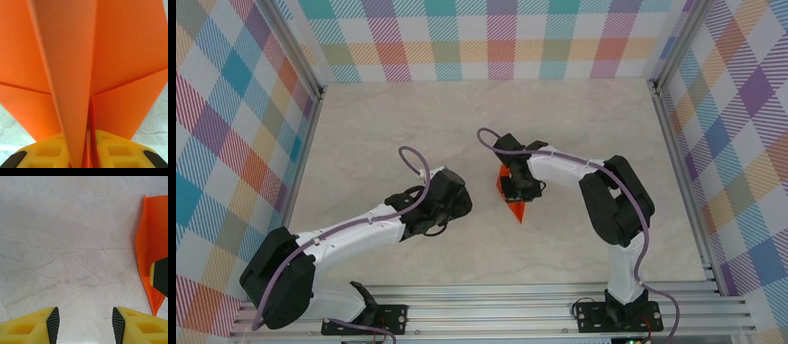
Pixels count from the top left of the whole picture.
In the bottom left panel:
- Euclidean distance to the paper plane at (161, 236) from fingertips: 192 mm
